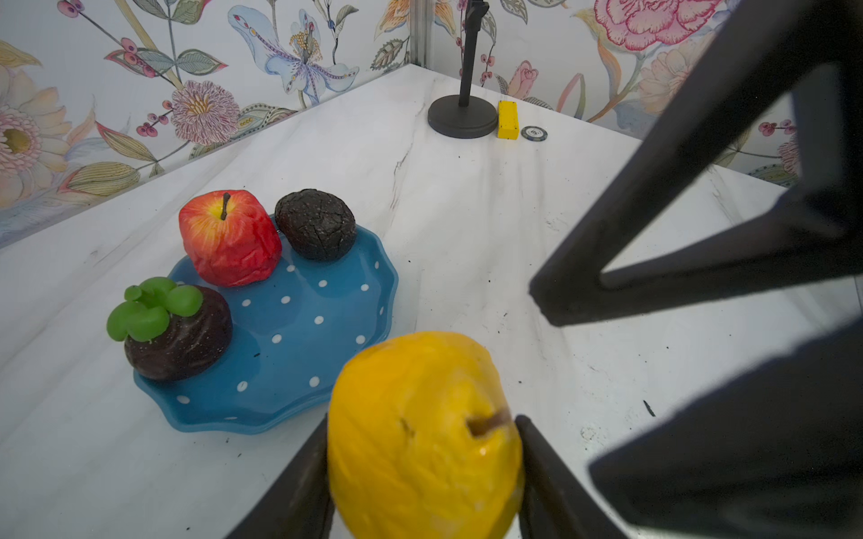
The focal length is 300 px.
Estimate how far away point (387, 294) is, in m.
0.256
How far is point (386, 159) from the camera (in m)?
0.416
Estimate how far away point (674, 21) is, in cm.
43.8
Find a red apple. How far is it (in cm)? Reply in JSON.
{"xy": [228, 238], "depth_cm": 22.2}
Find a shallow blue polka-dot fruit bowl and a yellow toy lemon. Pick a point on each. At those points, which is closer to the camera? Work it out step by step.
Shallow blue polka-dot fruit bowl: pixel (298, 327), depth ≈ 24.4 cm
Yellow toy lemon: pixel (422, 433), depth ≈ 6.5 cm
Depths: 6.5 < 24.4
Answer: yellow toy lemon
